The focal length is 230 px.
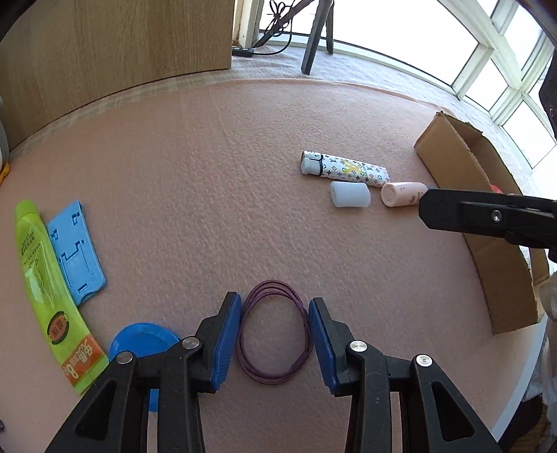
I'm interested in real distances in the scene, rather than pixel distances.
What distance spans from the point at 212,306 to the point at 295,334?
51 millimetres

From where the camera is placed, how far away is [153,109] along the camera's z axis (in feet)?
0.645

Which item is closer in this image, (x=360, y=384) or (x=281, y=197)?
(x=360, y=384)

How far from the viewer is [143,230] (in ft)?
0.437

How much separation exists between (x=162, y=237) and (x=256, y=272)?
0.066 meters

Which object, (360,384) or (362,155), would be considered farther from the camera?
(362,155)

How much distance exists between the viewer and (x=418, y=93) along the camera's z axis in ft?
1.363

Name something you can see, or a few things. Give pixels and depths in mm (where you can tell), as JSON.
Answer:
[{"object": "blue lid", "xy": [141, 344], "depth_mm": 90}, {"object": "green tube", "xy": [49, 289]}, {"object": "blue plastic stand", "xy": [77, 252]}]

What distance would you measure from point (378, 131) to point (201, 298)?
0.261 m

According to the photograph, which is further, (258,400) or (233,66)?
(233,66)

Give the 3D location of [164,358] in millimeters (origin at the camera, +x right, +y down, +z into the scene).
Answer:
(-41, 47, 64)

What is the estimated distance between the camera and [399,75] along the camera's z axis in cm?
45.4

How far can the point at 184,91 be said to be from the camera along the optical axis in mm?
220

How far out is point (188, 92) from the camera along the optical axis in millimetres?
219

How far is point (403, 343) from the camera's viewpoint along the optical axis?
0.128 m

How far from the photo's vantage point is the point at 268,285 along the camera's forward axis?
0.133 meters

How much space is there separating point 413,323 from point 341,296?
0.216 ft

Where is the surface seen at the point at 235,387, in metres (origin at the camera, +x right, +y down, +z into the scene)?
(-0.024, 0.088, 0.100)
